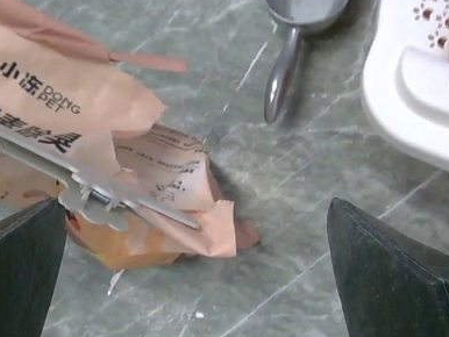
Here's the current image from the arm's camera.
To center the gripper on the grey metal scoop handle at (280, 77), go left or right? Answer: Right.
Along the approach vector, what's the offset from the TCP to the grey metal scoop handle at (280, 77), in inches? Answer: 8.8 inches.
